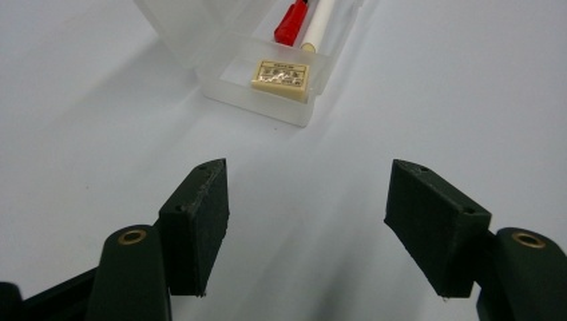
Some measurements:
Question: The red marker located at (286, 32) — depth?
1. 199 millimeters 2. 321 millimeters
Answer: 1

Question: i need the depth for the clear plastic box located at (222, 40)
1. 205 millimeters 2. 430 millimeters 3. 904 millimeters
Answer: 1

